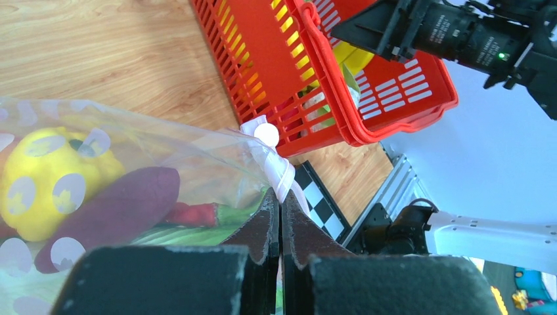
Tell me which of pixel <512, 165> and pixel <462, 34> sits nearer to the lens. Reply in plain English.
In this photo, of pixel <512, 165> and pixel <462, 34>, the one closer to the camera is pixel <462, 34>.
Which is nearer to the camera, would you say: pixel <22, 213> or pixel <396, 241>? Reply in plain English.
Checking pixel <22, 213> against pixel <396, 241>, the one with less depth is pixel <22, 213>.
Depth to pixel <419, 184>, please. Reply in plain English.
From the lens, pixel <419, 184> is about 808 mm away.
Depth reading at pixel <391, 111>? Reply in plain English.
The distance between the lens and pixel <391, 111> is 548 mm.
